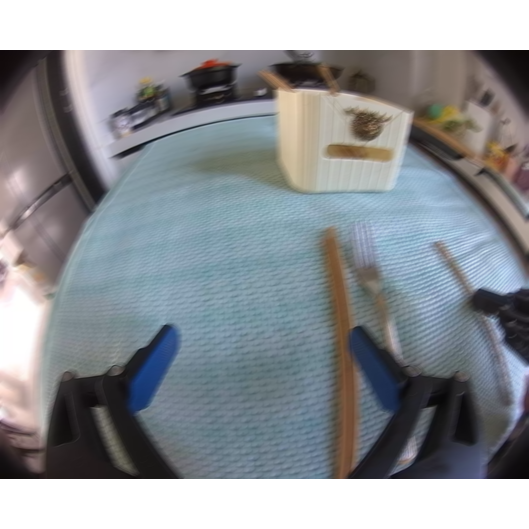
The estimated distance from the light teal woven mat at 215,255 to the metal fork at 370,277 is 0.141m.
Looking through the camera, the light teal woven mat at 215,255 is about 0.188m away.
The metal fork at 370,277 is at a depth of 0.158m.
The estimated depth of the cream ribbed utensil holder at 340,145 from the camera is 0.185m.
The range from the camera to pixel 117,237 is 0.227m.
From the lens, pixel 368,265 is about 0.165m away.
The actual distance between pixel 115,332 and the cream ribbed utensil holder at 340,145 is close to 0.296m.
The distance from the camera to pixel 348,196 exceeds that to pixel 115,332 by 0.088m.
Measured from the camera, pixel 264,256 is 0.183m away.
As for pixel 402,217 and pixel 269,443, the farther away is pixel 402,217.
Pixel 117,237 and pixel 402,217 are 0.371m apart.
